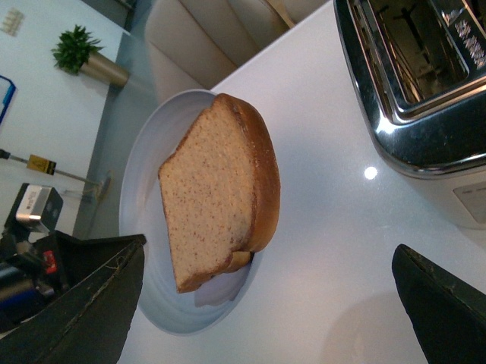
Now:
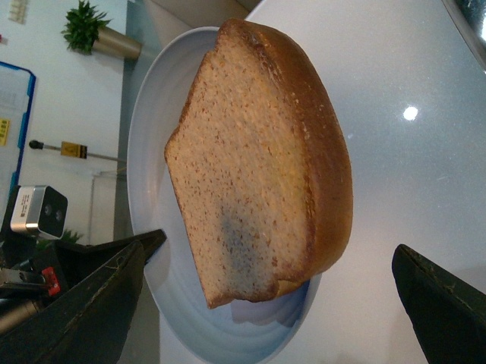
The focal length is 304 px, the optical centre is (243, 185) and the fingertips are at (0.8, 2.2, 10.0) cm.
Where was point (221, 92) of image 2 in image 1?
[211, 134]
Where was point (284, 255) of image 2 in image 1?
[237, 235]
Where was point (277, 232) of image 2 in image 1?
[235, 221]
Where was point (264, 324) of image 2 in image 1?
[219, 304]
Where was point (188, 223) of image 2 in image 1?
[171, 225]
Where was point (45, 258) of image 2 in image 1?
[46, 243]
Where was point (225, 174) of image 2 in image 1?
[207, 186]
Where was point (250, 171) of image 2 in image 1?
[223, 184]
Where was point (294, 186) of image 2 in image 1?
[247, 193]
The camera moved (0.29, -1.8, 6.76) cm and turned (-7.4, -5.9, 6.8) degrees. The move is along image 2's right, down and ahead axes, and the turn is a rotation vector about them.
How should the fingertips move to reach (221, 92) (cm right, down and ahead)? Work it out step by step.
Match in image 1: (211, 134)
Lens distortion: small
Without the rotation = (211, 134) rotated by (7.4, 5.9, -6.8) degrees = (234, 95)
Shift in x = 234 − 221 = 13 px
Pixels from centre = 234 − 243 = -9 px
Depth = (focal length × move right − pixels from centre × move ahead) ÷ shift = (304 × 0.29 − (-9) × 6.76) ÷ 13 = (88.16 − (-60.84)) ÷ 13 = 149 ÷ 13 = 11.5 cm
Right of the camera = (x − centre x) × depth ÷ focal length = (221 − 243) × 11.5 ÷ 304 = -0.8 cm
Down from the camera = (y − centre y) × depth ÷ focal length = (92 − 185) × 11.5 ÷ 304 = -3.5 cm
Offset = (right, down, depth) − fingertips = (-0.8, -3.5, 11.5) − (0.8, 2.2, 10.0) = (-1.6, -5.7, 1.5) cm
Between the fingers? no
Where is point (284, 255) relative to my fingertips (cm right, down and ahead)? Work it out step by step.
Match in image 1: (237, 235)
Lens distortion: small
Without the rotation = (237, 235) rotated by (7.4, 5.9, -6.8) degrees = (272, 194)
Shift in y = 194 − 255 = -61 px
Pixels from centre = 194 − 185 = 9 px
Depth = (focal length × move down − pixels from centre × move ahead) ÷ shift = (304 × (-1.8) − 9 × 6.76) ÷ (-61) = (-547.2 − 60.84) ÷ (-61) = -608.04 ÷ (-61) = 10.0 cm
Right of the camera = (x − centre x) × depth ÷ focal length = (284 − 243) × 10.0 ÷ 304 = 1.3 cm
Down from the camera = (y − centre y) × depth ÷ focal length = (255 − 185) × 10.0 ÷ 304 = 2.3 cm
Offset = (right, down, depth) − fingertips = (1.3, 2.3, 10.0) − (0.8, 2.2, 10.0) = (0.5, 0.1, 0.0) cm
Between the fingers? yes
